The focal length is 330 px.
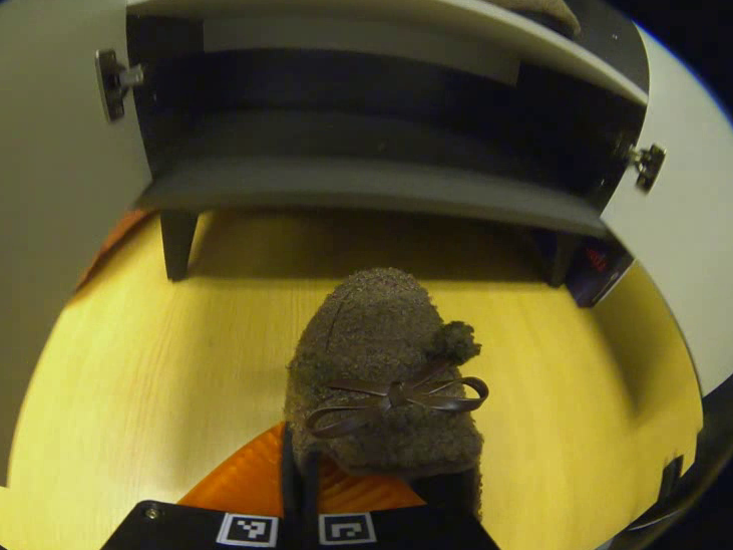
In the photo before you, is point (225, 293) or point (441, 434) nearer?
point (441, 434)

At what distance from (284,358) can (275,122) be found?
0.304 m

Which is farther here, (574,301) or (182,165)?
(574,301)

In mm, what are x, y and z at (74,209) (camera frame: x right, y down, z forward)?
(-156, -47, 119)

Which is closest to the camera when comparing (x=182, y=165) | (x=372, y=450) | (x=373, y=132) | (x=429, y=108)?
(x=372, y=450)

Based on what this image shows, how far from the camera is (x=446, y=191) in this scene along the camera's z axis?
10.54 inches

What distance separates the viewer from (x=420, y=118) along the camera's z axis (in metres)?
0.431

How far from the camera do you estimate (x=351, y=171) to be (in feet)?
0.873

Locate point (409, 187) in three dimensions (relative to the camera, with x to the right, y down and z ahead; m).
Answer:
(0.039, -0.084, 0.262)

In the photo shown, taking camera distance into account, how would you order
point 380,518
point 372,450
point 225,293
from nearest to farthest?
point 380,518, point 372,450, point 225,293

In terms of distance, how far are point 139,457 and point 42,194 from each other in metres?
0.220

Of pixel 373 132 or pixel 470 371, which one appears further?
pixel 373 132

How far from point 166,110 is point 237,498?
1.057ft

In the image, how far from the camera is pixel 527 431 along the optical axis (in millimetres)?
234

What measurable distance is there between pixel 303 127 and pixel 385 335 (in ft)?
0.980

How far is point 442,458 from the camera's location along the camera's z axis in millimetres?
103

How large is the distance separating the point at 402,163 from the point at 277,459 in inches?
11.36

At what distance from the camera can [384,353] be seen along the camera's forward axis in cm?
14.5

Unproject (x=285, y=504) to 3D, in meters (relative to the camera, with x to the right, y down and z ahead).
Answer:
(-0.020, 0.078, 0.071)

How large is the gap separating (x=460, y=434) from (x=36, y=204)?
224mm

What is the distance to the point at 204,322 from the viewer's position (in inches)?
10.45

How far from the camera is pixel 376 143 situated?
12.70 inches

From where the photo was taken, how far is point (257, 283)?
0.311 meters
